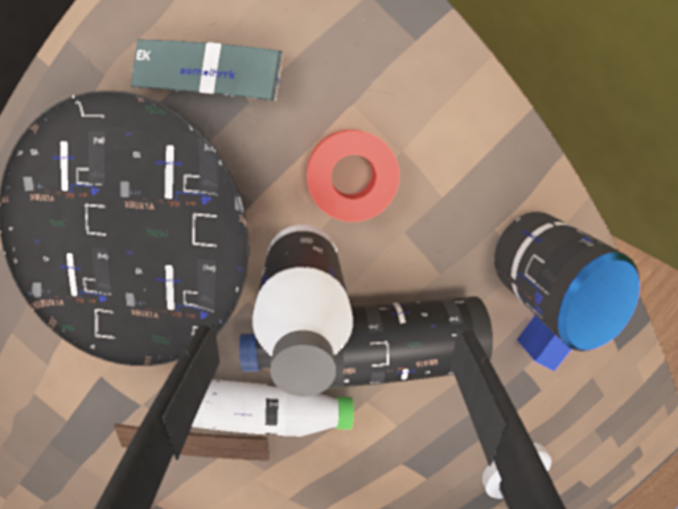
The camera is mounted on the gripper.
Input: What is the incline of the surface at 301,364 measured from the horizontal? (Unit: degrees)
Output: Around 0 deg.
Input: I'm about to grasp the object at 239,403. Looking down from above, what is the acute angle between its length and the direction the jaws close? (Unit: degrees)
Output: Around 5 deg.
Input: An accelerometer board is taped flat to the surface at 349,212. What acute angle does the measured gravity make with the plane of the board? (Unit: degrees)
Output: Around 90 deg.
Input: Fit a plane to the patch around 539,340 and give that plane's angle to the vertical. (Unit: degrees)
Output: Around 0 deg.
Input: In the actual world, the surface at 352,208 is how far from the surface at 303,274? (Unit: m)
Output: Around 0.085 meters.
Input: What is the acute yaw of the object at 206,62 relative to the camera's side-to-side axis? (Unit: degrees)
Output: Around 10 deg.
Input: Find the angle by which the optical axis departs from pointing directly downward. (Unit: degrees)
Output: Around 21 deg.
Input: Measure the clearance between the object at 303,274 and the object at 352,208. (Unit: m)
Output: Around 0.016 meters.
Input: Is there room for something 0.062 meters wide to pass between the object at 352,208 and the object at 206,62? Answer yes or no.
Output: No.
